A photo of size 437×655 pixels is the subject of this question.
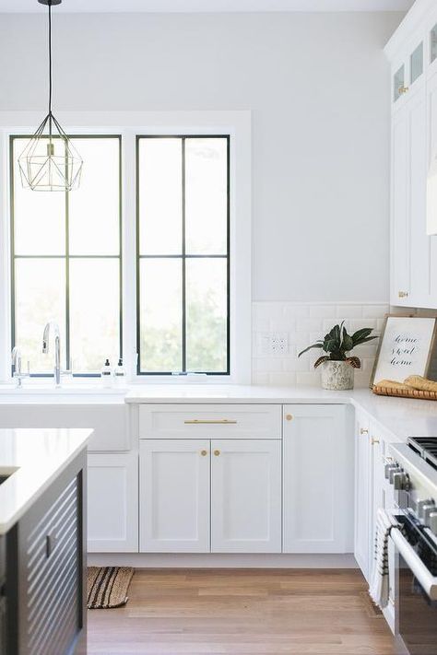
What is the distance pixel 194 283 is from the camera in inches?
173

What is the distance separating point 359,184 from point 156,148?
1.25 metres

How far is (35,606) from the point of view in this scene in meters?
1.94

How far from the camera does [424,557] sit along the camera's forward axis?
2.03m

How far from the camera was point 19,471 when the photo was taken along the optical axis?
209 cm

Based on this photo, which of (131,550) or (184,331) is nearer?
(131,550)

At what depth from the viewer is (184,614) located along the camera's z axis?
328 cm

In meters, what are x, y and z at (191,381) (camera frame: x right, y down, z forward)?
(-0.17, 0.33, 4.33)

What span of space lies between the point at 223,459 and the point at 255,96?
2.12m

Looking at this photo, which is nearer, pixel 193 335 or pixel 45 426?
pixel 45 426

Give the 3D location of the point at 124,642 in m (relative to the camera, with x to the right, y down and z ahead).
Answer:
(-0.40, 1.34, 3.03)

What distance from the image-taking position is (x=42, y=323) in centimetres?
442

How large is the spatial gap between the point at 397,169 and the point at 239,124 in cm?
96

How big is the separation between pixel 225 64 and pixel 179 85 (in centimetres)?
30

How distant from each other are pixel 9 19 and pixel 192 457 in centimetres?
278

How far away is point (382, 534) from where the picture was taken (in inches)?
96.7

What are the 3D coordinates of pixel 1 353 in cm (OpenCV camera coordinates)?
(-132, 16, 434)

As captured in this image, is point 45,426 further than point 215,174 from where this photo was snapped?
No

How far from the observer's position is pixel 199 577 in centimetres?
372

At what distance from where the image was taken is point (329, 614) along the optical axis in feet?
10.8

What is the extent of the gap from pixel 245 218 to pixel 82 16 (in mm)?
1538
